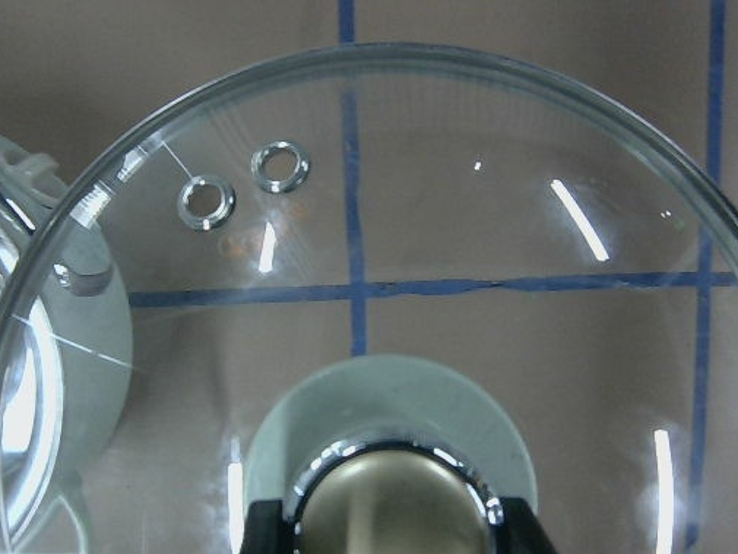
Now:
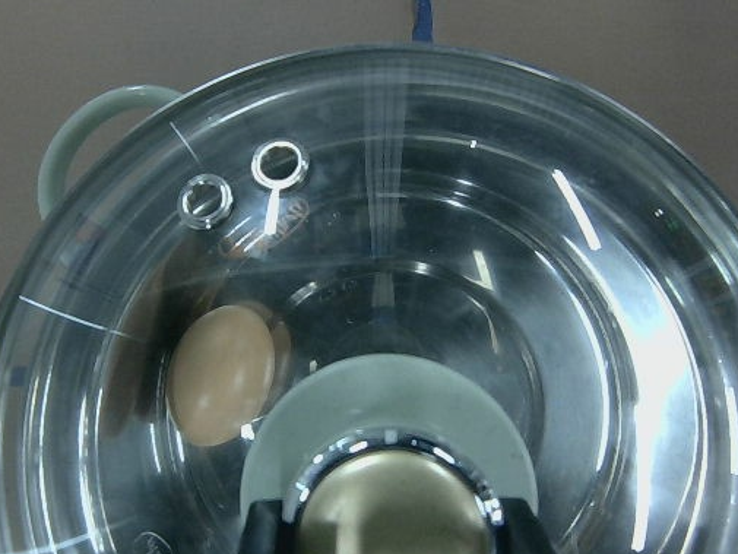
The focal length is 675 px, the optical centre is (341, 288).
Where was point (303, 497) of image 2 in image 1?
moved
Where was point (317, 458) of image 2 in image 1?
moved
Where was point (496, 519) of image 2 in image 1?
moved
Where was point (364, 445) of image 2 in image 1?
moved
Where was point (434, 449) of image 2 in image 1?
moved
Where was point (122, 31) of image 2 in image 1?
out of view
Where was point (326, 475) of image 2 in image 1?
moved
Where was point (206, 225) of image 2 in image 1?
moved
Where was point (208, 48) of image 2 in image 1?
out of view
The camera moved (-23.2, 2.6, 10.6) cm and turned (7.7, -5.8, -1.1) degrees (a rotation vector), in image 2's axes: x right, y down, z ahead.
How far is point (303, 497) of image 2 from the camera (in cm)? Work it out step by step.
Match in image 1: it moved, so can't triangulate
Depth ≈ 13.8 cm
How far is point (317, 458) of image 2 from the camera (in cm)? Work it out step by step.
Match in image 1: it moved, so can't triangulate
Depth ≈ 14.0 cm
